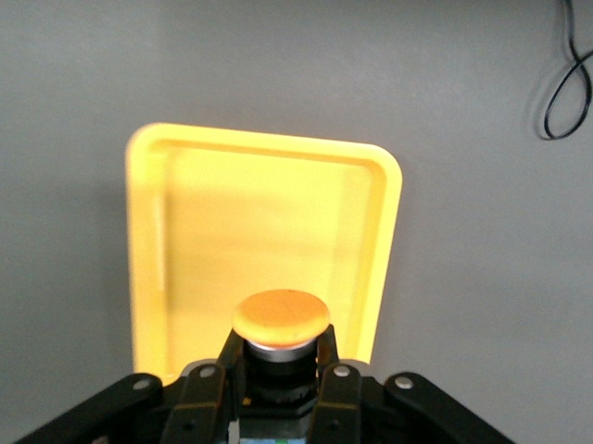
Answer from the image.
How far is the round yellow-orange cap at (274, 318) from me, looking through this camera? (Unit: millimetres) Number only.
140
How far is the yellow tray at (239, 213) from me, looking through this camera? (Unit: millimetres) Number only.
386
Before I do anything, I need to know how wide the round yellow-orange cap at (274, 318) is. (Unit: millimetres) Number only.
38
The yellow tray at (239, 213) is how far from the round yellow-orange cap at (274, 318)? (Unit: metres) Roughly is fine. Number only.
0.26
